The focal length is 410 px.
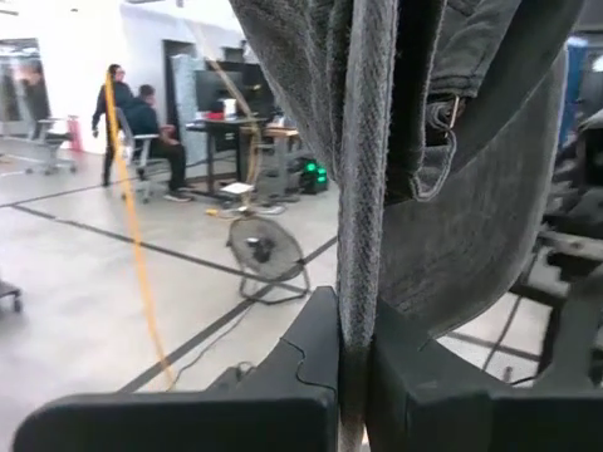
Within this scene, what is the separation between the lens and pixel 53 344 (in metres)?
2.246

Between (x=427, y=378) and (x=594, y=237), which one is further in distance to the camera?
(x=594, y=237)

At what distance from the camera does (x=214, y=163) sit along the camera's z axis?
4.983m

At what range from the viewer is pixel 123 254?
343.4cm

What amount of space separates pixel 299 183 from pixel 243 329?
3.065 m

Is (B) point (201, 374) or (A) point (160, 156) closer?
(B) point (201, 374)

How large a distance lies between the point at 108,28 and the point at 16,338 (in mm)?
4322

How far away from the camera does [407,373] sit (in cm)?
6.2

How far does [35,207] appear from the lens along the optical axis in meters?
4.575

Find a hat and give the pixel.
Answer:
(447, 165)

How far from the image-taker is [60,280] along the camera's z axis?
2.969m

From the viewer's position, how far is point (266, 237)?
2728 mm

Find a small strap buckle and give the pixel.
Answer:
[441,114]

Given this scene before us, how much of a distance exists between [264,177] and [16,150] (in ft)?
10.588

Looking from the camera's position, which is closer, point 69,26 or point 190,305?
point 190,305

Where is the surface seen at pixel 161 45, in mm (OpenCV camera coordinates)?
(-1792, -2306, 5188)

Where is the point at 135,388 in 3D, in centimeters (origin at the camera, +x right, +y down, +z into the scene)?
(-80.2, 78.3, 193.6)

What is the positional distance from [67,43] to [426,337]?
6.391m

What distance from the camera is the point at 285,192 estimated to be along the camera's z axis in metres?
5.023
